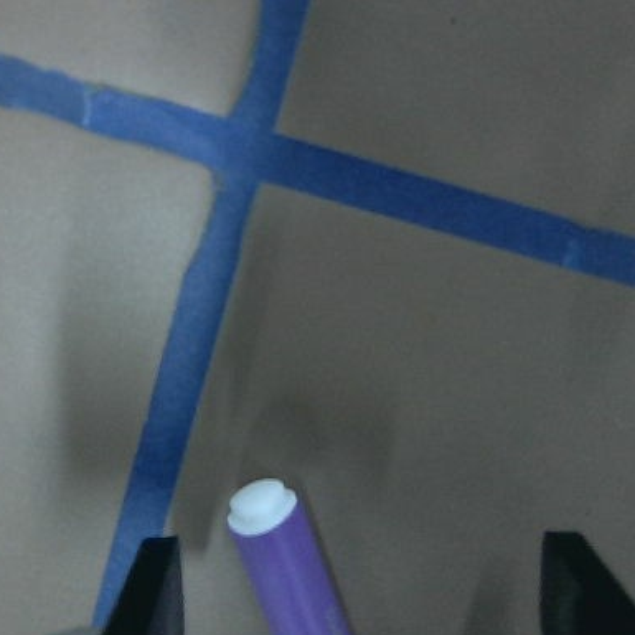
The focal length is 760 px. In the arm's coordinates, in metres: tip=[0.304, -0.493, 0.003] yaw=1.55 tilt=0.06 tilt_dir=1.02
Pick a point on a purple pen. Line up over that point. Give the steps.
Purple pen: pixel (297, 592)
Where the gripper would land: (352, 539)
Gap right in the picture ~ -0.013 m
Gap up in the picture ~ -0.007 m
Picture right, in the arm's axes = (cos(yaw), sin(yaw)) = (cos(1.55), sin(1.55)) = (0.021, 1.000)
Picture up, in the arm's axes = (-sin(yaw), cos(yaw)) = (-1.000, 0.021)
Move = gap right * picture right + gap up * picture up = -0.013 * (0.021, 1.000) + (-0.007) * (-1.000, 0.021) = (0.007, -0.013) m
Target = tip + move = (0.304, -0.493) + (0.007, -0.013) = (0.311, -0.506) m
Distance to move = sqrt(0.007**2 + (-0.013)**2) = 0.015 m
Lined up already (within 0.02 m)? 0.015 < 0.02, so yes
